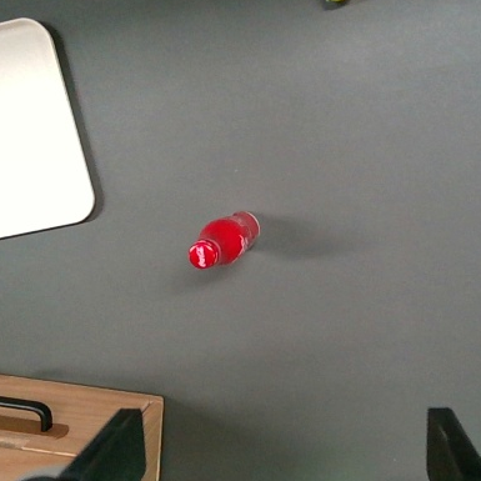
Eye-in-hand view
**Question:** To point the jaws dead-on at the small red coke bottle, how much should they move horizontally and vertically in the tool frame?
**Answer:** left by 0.076m; up by 0.024m

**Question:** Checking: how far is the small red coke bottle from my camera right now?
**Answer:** 0.512m

